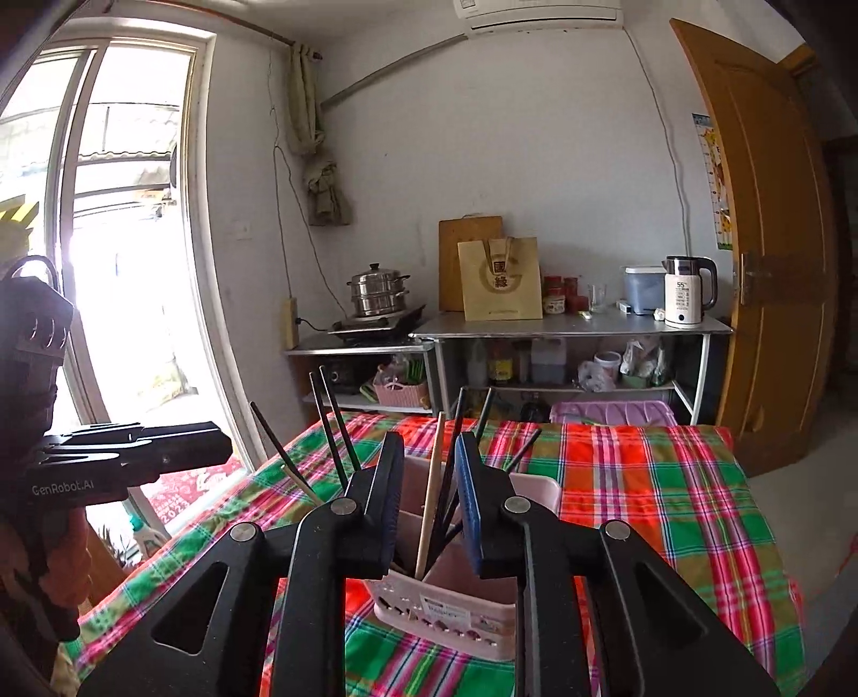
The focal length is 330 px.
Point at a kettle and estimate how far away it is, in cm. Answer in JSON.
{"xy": [683, 284], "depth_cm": 80.9}
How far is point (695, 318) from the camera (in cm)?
82.1
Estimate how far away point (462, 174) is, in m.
1.383
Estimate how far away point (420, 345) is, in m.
1.199
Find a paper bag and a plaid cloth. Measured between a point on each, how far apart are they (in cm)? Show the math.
Paper bag: at (502, 286), depth ≈ 123.0 cm
Plaid cloth: at (677, 485), depth ≈ 31.7 cm
Difference across the image ≈ 44.9 cm
Depth difference = 123.0 - 31.7 = 91.3 cm
Distance = √(difference across the image² + depth difference²) = √(44.9² + 91.3²) = 101.7 cm
